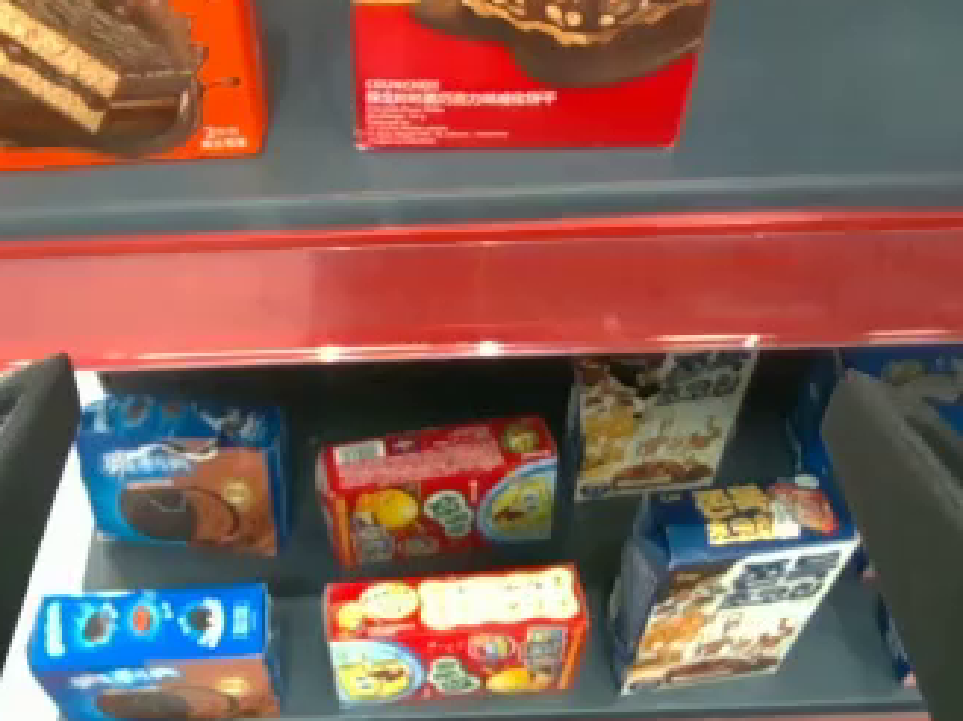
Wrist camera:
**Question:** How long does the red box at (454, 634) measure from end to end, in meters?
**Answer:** 0.146 m.

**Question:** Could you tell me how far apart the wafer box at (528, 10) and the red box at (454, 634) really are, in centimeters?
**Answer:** 36.7 cm.

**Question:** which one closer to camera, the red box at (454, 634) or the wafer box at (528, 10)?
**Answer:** The wafer box.

